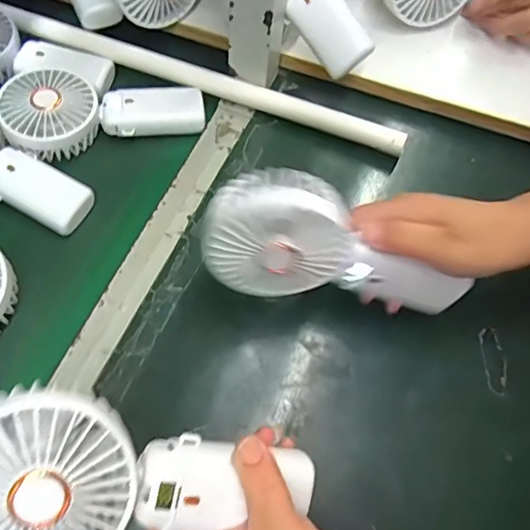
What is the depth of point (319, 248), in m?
0.33
